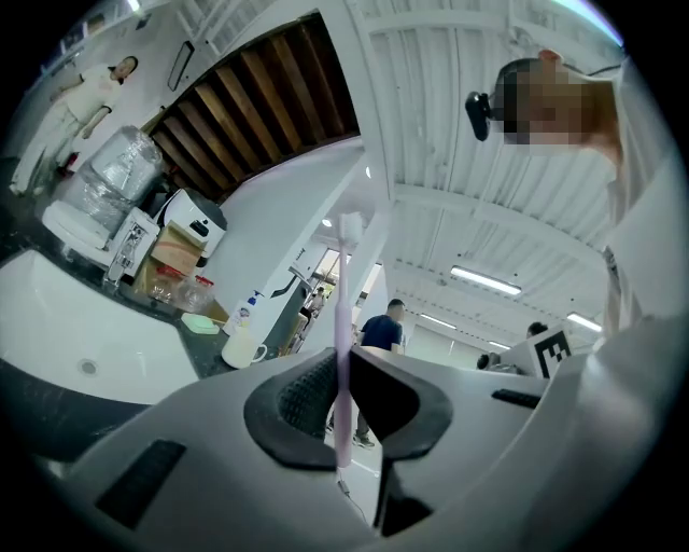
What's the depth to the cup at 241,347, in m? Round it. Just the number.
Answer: 0.4
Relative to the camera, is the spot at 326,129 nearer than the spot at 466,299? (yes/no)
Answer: yes
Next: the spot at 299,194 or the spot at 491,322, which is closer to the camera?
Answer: spot at 299,194
